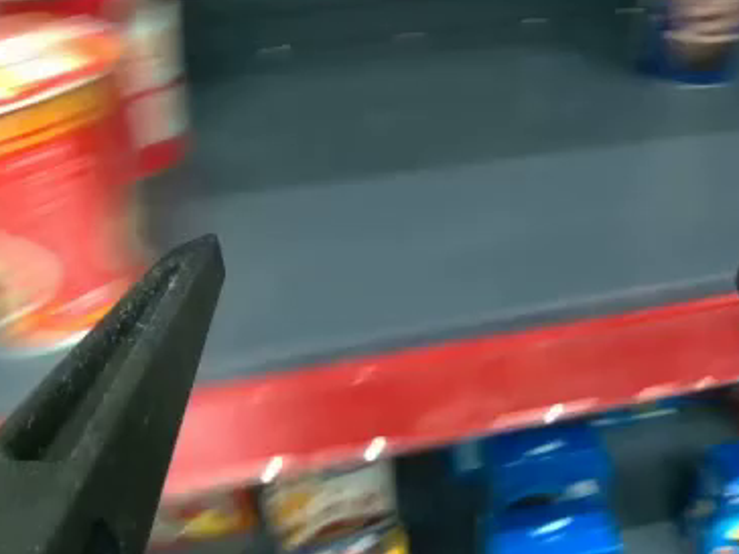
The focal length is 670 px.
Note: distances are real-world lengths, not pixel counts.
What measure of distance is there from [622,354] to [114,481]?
0.238 m

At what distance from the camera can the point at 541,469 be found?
51.3 cm

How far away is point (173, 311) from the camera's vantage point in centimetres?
10.6

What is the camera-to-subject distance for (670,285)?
27.7cm

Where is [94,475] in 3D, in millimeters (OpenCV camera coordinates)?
(-31, 23, 79)

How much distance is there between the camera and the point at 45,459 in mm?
81

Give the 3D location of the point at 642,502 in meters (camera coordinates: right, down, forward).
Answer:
(0.250, 0.207, 0.587)

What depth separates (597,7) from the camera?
0.492 meters

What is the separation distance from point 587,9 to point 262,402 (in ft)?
1.285

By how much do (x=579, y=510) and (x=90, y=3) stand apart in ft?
1.470

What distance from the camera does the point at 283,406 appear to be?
0.272 m

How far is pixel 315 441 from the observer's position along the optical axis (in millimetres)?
279

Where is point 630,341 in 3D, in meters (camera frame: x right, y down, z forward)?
(0.111, 0.028, 0.276)

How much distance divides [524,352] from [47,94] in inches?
7.85

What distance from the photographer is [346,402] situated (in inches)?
10.78

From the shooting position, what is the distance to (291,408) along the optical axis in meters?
0.273

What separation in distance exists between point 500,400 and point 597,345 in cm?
4.7

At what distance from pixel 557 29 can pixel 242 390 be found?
1.220 ft
